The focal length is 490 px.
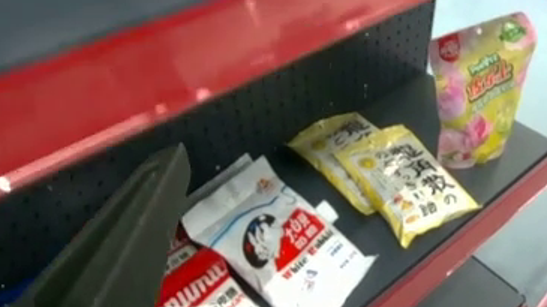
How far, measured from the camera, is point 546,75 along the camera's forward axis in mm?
1797

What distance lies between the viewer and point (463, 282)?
96.5cm

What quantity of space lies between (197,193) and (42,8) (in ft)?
1.53

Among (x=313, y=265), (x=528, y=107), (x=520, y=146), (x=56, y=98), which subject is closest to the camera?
(x=56, y=98)

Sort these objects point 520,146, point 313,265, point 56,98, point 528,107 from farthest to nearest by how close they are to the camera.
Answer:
1. point 528,107
2. point 520,146
3. point 313,265
4. point 56,98

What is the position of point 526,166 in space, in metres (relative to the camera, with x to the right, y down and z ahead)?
(0.378, 0.020, 0.681)

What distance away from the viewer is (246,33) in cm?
24.1

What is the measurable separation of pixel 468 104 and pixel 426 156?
0.10 meters

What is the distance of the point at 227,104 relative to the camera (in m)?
0.67

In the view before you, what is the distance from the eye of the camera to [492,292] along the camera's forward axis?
3.086 feet

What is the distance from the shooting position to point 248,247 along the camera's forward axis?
0.58 metres

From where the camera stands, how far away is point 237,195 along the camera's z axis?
63.1 centimetres

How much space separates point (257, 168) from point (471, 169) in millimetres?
313

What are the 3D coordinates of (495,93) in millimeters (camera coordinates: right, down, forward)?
(310, -84, 650)

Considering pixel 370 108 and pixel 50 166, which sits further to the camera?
pixel 370 108

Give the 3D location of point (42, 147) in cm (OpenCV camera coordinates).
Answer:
(-9.1, -0.2, 21.1)

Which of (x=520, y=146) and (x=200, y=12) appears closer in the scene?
(x=200, y=12)

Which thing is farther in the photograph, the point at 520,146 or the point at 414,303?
the point at 520,146

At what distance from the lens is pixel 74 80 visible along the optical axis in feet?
0.69

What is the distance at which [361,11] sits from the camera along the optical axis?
268 mm

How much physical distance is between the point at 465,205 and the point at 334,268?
20.6 cm

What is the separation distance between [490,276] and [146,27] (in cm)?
95.1

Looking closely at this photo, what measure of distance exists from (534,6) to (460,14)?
34.7 centimetres
